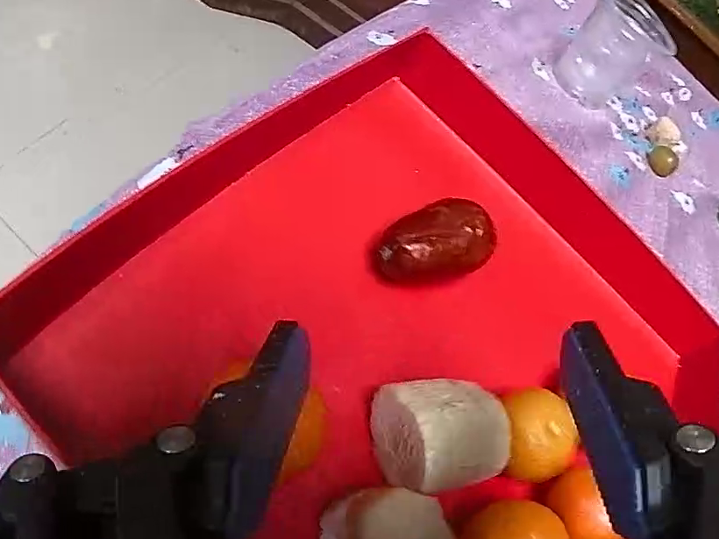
| the dark red date located at (437,241) camera range (centimetres) | 19 |
| the red tray located at (176,267) to the dark red date located at (437,241) dist (centimetres) | 9 |
| required jaw opening for the dark red date located at (437,241) (centimetres) | 3 |
| camera depth of the red tray located at (176,267) (centimetres) | 15 |
